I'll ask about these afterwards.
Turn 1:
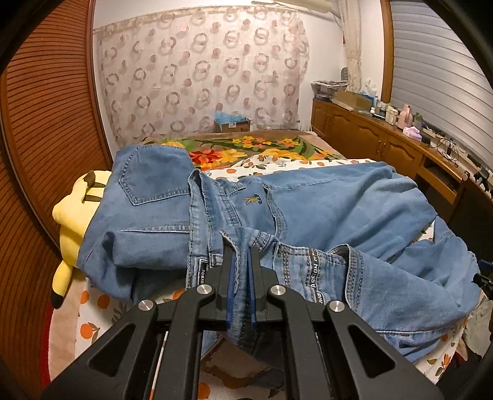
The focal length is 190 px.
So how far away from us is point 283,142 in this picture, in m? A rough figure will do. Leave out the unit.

1.2

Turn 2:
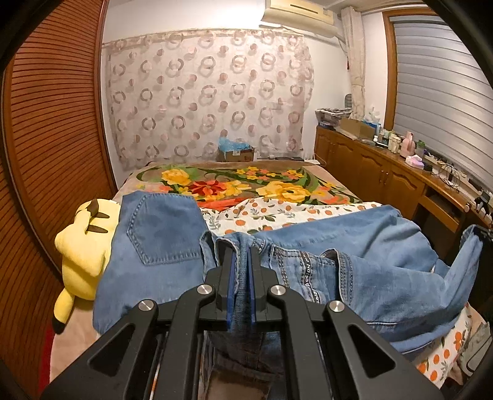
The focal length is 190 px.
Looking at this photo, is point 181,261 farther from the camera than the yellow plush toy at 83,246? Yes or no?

no

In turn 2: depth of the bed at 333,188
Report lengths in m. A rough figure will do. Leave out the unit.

1.1

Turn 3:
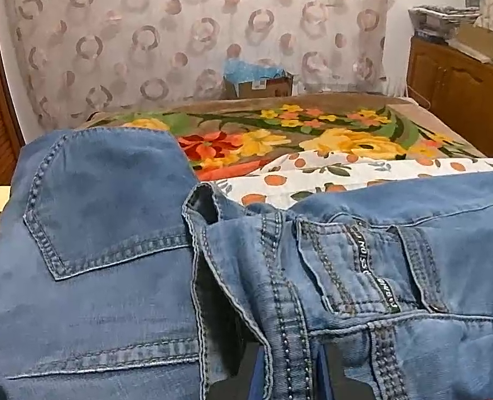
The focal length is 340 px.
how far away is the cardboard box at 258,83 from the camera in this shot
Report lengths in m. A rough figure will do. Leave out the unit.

1.7

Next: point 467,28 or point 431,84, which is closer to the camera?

point 467,28

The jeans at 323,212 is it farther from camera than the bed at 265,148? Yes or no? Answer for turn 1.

no

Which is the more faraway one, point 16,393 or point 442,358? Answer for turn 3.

point 442,358

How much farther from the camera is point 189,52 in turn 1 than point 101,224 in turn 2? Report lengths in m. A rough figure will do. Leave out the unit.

0.8

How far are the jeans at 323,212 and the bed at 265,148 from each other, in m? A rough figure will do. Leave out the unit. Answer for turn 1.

0.9

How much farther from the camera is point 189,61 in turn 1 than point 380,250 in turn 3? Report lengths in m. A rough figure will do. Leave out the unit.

1.2

